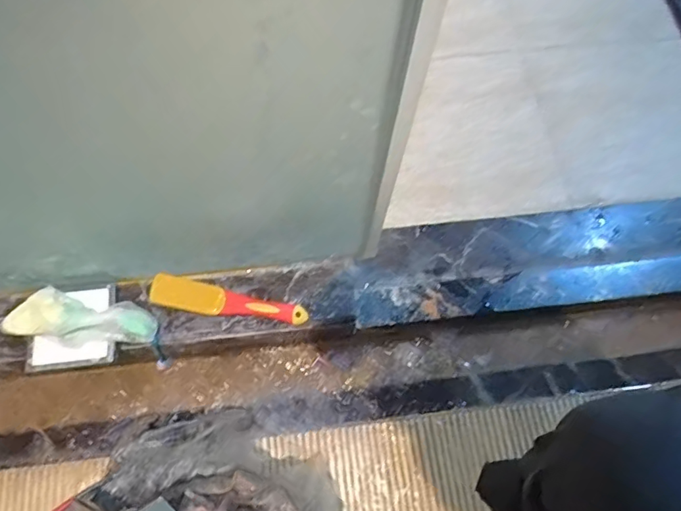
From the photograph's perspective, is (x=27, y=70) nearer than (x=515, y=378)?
Yes

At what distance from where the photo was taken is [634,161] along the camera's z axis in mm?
705

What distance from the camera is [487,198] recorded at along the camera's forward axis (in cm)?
72.5

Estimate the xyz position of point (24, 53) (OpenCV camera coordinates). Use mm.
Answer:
(-270, -173, 443)

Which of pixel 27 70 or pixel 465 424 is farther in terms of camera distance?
pixel 465 424

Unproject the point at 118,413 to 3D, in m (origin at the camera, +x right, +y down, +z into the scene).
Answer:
(-0.268, 0.191, 0.627)

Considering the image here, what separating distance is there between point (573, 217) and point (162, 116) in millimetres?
534

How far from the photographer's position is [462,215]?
720 millimetres

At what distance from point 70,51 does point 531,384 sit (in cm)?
61.1

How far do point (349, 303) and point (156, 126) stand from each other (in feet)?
0.893

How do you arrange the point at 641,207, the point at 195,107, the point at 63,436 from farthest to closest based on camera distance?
the point at 641,207 → the point at 63,436 → the point at 195,107

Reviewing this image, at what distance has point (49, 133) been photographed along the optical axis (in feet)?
1.540

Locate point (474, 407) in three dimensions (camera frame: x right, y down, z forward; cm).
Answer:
(16.3, 18.6, 63.3)

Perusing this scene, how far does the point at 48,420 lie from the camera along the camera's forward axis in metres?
0.618

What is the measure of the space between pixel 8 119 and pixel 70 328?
8.07 inches

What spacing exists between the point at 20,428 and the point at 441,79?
2.321 ft

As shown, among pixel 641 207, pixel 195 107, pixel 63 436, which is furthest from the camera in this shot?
pixel 641 207

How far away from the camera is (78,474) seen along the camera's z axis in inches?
23.21

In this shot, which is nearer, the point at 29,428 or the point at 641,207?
the point at 29,428

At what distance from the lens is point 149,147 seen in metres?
0.471

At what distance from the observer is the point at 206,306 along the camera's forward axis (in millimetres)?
548

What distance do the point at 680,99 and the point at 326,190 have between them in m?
0.530

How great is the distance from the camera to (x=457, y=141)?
2.444 ft
